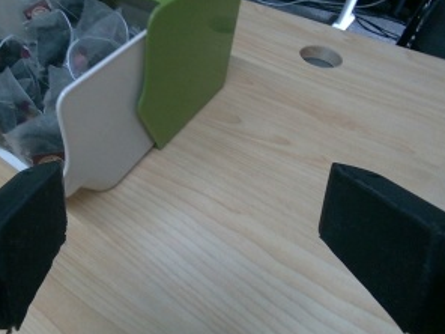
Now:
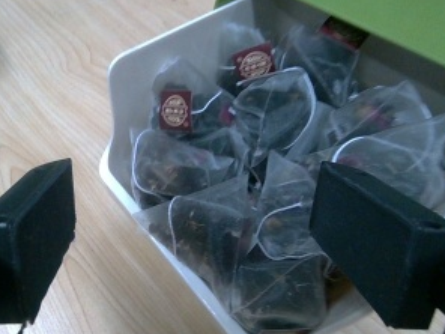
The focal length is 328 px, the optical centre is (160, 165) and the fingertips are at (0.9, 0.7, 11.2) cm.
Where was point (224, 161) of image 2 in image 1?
[25, 82]
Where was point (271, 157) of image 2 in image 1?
[50, 69]
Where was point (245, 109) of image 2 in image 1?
[29, 42]
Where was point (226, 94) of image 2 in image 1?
[20, 38]
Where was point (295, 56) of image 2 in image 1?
[53, 3]
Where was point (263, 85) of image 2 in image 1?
[36, 23]
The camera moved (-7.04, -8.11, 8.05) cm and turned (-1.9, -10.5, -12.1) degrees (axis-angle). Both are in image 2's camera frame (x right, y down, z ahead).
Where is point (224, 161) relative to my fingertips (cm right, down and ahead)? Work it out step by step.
Same point in image 1: (25, 82)
Lens distortion: small
Corrected for the turn = (25, 82) rotated by (1.9, 10.5, 12.1) degrees = (110, 56)
Parallax in x = 110 − 224 = -114 px
Pixels from centre = 110 − 160 = -50 px
Depth = (focal length × move right − pixels from centre × move ahead) / parallax = (328 × (-7.04) − (-50) × 8.05) / (-114) = (-2309.12 − (-402.5)) / (-114) = -1906.62 / (-114) = 16.7 cm
Right of the camera = (x − centre x) × depth / focal length = (224 − 160) × 16.7 / 328 = 3.3 cm
Down from the camera = (y − centre y) × depth / focal length = (161 − 165) × 16.7 / 328 = -0.2 cm
From the fingertips = (right, down, depth) − fingertips = (3.3, -0.2, 16.7) − (0.9, 0.7, 11.2) = (2.4, -0.9, 5.5) cm
Between the fingers? no
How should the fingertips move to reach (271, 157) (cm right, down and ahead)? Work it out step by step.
Same point in image 1: (50, 69)
Lens distortion: small
Corrected for the turn = (50, 69) rotated by (1.9, 10.5, 12.1) degrees = (135, 47)
Parallax in x = 135 − 271 = -136 px
Pixels from centre = 135 − 160 = -25 px
Depth = (focal length × move right − pixels from centre × move ahead) / parallax = (328 × (-7.04) − (-25) × 8.05) / (-136) = (-2309.12 − (-201.25)) / (-136) = -2107.87 / (-136) = 15.5 cm
Right of the camera = (x − centre x) × depth / focal length = (271 − 160) × 15.5 / 328 = 5.2 cm
Down from the camera = (y − centre y) × depth / focal length = (157 − 165) × 15.5 / 328 = -0.4 cm
From the fingertips = (right, down, depth) − fingertips = (5.2, -0.4, 15.5) − (0.9, 0.7, 11.2) = (4.3, -1.1, 4.3) cm
Between the fingers? no
